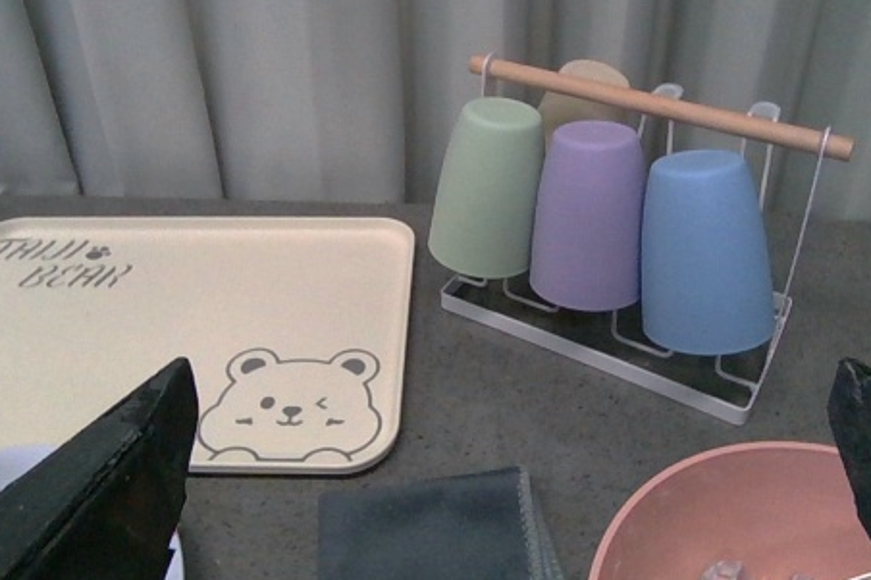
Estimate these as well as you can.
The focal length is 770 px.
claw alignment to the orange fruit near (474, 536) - Not visible
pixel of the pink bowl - (723, 546)
